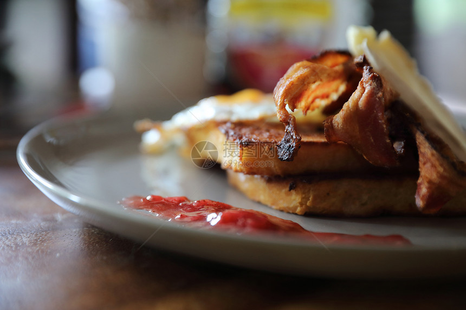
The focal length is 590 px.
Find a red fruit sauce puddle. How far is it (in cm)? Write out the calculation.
Location: (243, 221)
Edge pixels: (121, 201), (409, 244)
Span in pixels = sqrt((409 - 121)^2 + (244 - 201)^2) = 291 px
True span ≈ 10.8 cm
Depth = focal length * true span / span in pixels = 590 * 10.8 / 291 = 21.9 cm
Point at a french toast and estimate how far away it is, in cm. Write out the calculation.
Location: (263, 149)
Edge pixels: (186, 137), (371, 166)
Span in pixels = sqrt((371 - 186)^2 + (166 - 137)^2) = 187 px
True span ≈ 8.0 cm
Depth = focal length * true span / span in pixels = 590 * 8.0 / 187 = 25.2 cm
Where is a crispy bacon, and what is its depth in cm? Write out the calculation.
Location: (312, 92)
Edge pixels: (278, 156), (346, 52)
Span in pixels = sqrt((346 - 278)^2 + (156 - 52)^2) = 124 px
True span ≈ 5.3 cm
Depth = focal length * true span / span in pixels = 590 * 5.3 / 124 = 25.2 cm
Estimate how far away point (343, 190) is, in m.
0.245
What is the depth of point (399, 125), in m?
0.239
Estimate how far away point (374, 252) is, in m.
0.177
